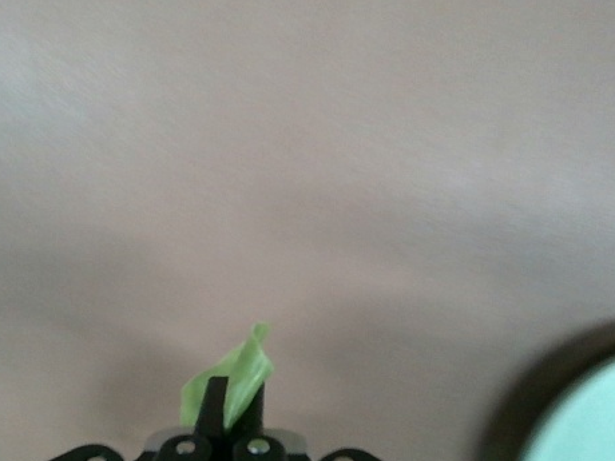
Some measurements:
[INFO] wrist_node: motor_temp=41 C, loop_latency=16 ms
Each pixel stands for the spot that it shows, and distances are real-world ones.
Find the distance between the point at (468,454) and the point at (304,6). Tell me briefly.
Around 0.254 meters.
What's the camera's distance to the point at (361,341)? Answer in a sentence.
The camera is 0.277 meters from the point at (361,341).
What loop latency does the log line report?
The log line reports a loop latency of 16 ms.
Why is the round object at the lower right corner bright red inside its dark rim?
It is pale blue-green, not red.
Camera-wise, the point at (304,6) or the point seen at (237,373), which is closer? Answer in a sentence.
The point seen at (237,373) is closer to the camera.
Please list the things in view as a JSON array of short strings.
["black gripper", "thin green item", "round pale blue-green object with a dark rim", "plain beige-grey surface"]
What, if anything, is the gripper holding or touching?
The gripper is holding a thin, light green, slightly translucent piece of material.
